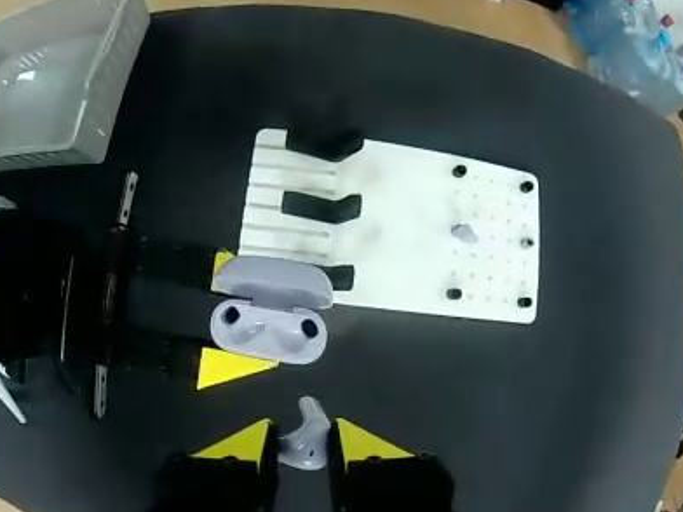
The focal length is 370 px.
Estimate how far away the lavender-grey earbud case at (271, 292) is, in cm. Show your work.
Physical span ≈ 4.1 cm
Edge pixels: (264, 357), (276, 258)
Span in pixels = √((276 - 264)² + (357 - 258)²) = 100 px
Distance from the camera = focal length · physical span / span in pixels = 370 · 4.1 / 100 = 15.2 cm
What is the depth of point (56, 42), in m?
0.334
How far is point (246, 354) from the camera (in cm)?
15.2
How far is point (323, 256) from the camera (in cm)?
32.5
